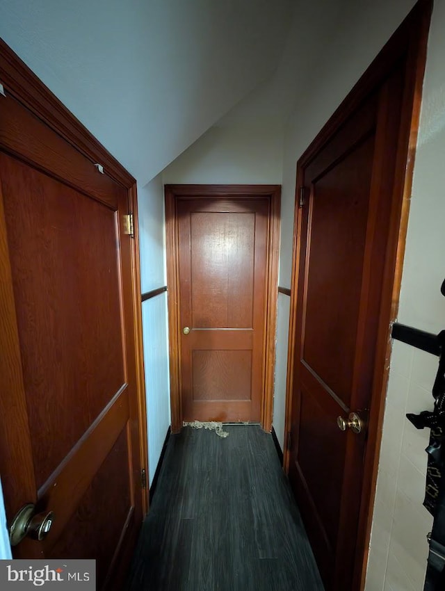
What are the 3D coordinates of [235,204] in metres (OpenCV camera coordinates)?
(0.10, -0.73, 1.75)

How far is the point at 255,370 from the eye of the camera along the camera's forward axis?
6.36 feet

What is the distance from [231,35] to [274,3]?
17 cm

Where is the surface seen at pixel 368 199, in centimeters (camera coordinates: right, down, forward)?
(48, -32, 73)

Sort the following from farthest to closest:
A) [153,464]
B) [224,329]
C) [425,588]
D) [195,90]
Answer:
[224,329] → [153,464] → [195,90] → [425,588]

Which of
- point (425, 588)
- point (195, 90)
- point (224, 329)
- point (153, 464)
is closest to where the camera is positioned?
point (425, 588)

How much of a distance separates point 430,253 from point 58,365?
39.5 inches

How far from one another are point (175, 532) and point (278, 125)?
2690mm

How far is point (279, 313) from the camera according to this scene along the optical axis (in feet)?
5.63

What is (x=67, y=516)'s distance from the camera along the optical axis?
25.0 inches

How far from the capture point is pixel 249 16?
0.80 m

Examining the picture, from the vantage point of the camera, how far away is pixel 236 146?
5.47ft

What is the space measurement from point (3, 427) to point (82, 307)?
36 centimetres

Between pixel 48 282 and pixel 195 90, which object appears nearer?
pixel 48 282

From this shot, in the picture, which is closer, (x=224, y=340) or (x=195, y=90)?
(x=195, y=90)

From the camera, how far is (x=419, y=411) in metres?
0.56

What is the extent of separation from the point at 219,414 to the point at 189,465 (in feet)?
1.55

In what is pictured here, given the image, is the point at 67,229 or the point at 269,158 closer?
the point at 67,229

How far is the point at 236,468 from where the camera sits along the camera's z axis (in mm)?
1576

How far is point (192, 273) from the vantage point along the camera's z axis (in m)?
1.82

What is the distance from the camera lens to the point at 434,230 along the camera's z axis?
52 centimetres

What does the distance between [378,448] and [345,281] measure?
0.56m

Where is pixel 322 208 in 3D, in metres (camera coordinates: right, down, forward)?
(0.48, -0.42, 1.05)
